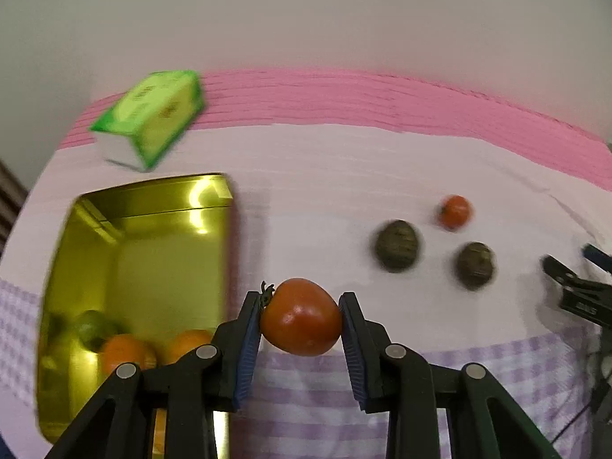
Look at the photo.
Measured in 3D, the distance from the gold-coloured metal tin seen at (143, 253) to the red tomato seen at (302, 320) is 194 millimetres.
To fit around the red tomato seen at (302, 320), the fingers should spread 31 millimetres.
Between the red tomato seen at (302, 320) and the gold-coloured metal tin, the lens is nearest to the red tomato.
